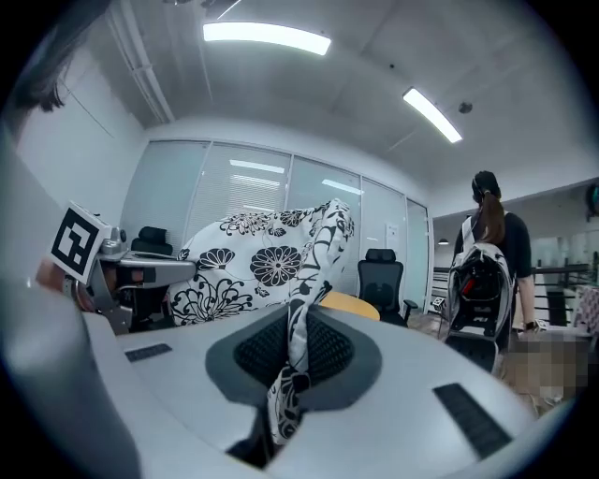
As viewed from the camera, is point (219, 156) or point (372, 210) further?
point (372, 210)

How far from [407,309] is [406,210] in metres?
1.911

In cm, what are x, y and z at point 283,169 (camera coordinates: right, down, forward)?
(-22.3, -86.2, 170.1)

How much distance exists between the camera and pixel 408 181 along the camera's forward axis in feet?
7.788

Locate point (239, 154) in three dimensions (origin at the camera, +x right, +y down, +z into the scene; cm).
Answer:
(-78.4, -105.0, 157.1)

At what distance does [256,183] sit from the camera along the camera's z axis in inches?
62.71

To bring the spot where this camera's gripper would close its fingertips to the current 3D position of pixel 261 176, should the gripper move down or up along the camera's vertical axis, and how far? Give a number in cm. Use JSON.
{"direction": "up", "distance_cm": 79.6}

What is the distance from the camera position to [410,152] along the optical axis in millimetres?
2478

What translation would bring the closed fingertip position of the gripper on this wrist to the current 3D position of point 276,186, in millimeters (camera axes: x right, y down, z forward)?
(-286, -667, 1546)

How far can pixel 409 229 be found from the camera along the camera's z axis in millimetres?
2233

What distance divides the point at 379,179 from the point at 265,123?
2.037 meters

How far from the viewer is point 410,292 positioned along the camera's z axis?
2103mm

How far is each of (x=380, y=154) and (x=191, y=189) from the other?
10.095 feet

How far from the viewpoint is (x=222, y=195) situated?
4.831 ft

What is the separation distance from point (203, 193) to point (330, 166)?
5.608ft

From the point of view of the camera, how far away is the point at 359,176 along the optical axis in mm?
2007

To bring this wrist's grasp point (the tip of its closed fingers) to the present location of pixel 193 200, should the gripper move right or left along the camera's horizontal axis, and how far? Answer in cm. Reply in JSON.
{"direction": "left", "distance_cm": 123.1}

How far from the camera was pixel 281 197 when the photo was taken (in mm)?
1653

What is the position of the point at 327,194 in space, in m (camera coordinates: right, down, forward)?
(0.354, -0.572, 1.819)

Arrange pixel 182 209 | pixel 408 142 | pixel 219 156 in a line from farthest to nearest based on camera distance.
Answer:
pixel 408 142 → pixel 219 156 → pixel 182 209

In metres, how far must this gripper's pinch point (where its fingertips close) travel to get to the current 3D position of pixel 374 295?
1.638

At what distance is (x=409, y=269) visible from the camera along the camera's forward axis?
2129 mm

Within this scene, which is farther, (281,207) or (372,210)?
(372,210)

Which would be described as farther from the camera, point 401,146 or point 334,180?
point 401,146

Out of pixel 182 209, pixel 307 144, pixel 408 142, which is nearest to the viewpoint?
pixel 182 209

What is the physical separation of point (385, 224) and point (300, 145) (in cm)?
175.0

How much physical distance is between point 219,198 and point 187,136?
1.167 metres
